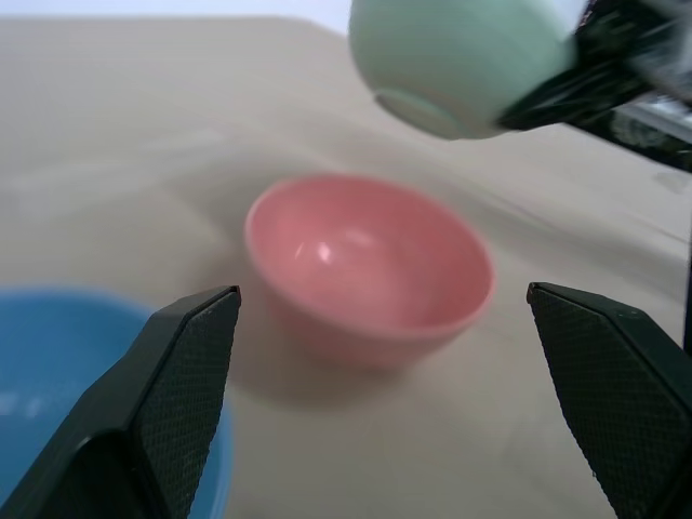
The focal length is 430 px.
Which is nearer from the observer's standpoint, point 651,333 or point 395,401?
point 651,333

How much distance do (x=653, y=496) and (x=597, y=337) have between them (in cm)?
2.5

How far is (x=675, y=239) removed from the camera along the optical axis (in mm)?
448

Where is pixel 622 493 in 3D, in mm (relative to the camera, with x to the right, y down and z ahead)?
(45, 38, 69)

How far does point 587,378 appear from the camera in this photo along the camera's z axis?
0.258 ft

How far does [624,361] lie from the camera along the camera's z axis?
0.226ft

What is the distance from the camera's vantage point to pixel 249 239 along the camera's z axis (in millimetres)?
220

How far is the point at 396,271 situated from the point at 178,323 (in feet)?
0.71

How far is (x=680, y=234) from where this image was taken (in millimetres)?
462

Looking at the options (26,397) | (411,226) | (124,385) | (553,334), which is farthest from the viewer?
(411,226)

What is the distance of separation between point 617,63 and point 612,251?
234 millimetres

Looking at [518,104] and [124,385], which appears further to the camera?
[518,104]

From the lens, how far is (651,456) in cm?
6.3

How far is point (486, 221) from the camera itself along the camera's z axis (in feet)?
1.29

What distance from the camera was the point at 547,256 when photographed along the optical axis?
364 mm

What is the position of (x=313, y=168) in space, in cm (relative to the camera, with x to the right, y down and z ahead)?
(-3.1, -8.7, 40.0)

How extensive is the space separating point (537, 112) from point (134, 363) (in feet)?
0.77

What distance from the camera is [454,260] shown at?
26.1 centimetres

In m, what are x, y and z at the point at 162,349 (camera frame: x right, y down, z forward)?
(-0.029, 0.014, 0.067)

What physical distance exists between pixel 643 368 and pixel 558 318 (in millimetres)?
25

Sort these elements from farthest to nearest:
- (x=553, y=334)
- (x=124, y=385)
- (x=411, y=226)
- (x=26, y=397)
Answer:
1. (x=411, y=226)
2. (x=26, y=397)
3. (x=553, y=334)
4. (x=124, y=385)

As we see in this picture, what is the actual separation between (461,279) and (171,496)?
0.697 feet

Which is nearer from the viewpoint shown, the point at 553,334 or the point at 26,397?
the point at 553,334
